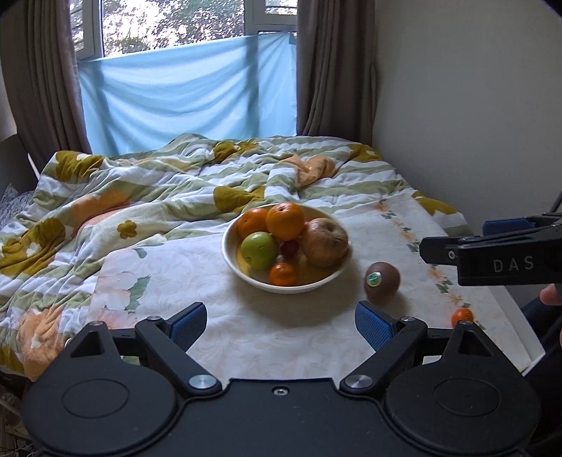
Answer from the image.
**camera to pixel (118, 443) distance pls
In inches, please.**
1.2 in

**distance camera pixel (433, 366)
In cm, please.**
5.9 cm

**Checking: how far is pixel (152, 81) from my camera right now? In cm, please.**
120.0 cm

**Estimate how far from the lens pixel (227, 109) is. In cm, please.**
142.2 cm

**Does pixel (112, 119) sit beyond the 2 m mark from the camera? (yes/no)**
no

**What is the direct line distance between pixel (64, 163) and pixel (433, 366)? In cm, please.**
126.3 cm

